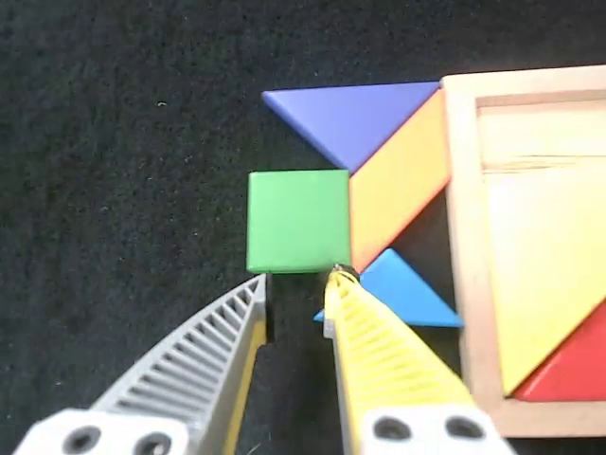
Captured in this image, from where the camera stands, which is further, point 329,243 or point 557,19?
point 557,19

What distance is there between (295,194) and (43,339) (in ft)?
0.331

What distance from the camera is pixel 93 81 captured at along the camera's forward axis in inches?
6.86

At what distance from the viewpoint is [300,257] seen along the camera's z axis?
0.143 m

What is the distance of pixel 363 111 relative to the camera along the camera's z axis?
15.6 cm

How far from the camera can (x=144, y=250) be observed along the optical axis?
0.154 meters

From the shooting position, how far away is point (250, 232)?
14.6 centimetres

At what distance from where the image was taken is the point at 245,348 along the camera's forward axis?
0.103m

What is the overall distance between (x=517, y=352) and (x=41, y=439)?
0.128 meters

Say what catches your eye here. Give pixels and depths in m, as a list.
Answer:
- green square (296, 220): 0.146 m
- small blue triangle (401, 289): 0.142 m
- orange parallelogram (398, 186): 0.149 m
- purple triangle (351, 118): 0.155 m

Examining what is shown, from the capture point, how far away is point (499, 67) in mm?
161

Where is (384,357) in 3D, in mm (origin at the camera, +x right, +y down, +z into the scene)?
(20, 30, 95)

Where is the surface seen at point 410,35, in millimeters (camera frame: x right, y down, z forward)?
(46, -72, 168)

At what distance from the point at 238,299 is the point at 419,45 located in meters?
0.121

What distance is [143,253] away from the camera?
154 mm

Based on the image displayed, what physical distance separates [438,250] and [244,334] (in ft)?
0.251
